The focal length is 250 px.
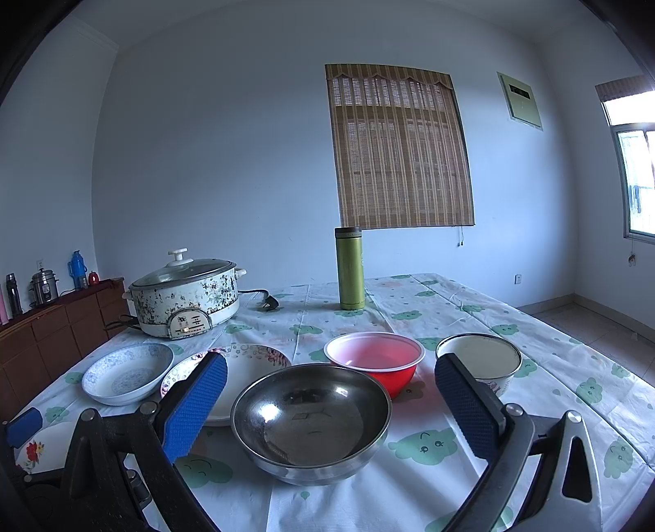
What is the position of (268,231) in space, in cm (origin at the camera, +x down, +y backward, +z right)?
(-39.1, -186.2, -46.9)

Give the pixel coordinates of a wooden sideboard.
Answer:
(49, 332)

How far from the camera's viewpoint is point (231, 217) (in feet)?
5.978

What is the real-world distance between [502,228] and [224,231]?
2445 mm

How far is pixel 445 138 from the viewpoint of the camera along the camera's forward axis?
1.756m

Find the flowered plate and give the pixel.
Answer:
[37, 446]

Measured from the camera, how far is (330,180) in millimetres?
1806

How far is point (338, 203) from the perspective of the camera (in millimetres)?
1851

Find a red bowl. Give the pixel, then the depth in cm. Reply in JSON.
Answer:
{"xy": [375, 360], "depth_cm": 32.1}

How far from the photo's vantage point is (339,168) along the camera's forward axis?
1.818 meters

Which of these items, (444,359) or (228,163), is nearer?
(444,359)

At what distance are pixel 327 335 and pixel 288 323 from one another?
0.105 meters

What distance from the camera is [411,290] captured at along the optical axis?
68.9 centimetres

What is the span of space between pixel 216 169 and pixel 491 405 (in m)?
2.146

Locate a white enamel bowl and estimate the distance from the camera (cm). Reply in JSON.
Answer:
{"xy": [479, 358], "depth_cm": 27.8}

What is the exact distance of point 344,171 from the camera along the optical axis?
5.990 ft

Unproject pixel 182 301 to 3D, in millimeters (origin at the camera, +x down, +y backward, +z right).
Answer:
(39, -440, -295)

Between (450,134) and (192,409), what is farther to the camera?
(450,134)

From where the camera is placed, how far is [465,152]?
1775 mm

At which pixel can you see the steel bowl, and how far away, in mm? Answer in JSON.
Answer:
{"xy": [311, 422], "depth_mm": 211}

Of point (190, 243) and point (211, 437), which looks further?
point (190, 243)

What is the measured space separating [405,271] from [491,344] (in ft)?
5.790
